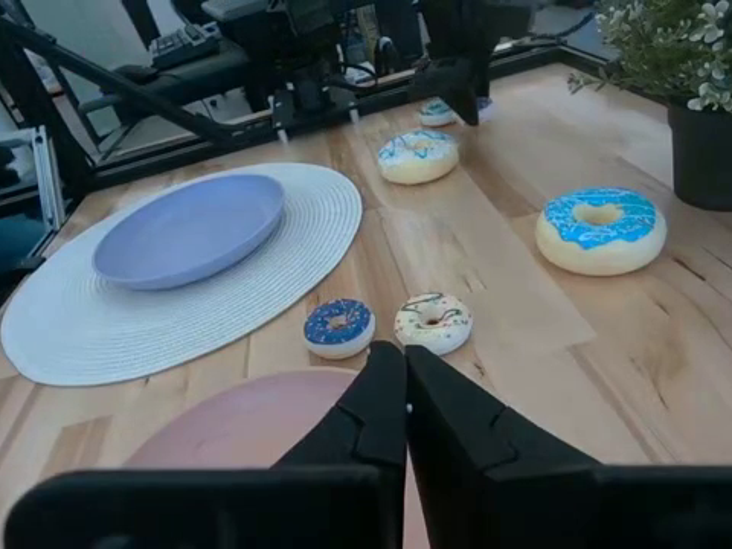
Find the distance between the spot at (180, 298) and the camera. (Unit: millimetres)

422 mm

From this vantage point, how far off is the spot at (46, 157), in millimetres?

646 mm

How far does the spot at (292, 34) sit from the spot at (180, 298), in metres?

0.398 m

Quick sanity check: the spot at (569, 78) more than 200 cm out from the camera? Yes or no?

no

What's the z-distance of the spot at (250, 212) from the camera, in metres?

0.512 m

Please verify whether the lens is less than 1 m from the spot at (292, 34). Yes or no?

yes

